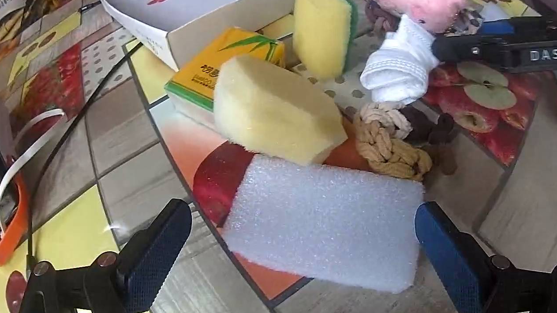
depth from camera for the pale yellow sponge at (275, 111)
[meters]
0.120 m
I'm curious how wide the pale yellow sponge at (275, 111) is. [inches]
1.8 in
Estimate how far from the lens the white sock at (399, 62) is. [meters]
0.146 m
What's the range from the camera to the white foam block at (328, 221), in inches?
4.7 in
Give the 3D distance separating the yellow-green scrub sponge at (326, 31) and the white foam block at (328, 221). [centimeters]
11.1 cm
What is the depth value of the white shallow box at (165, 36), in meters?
0.156 m
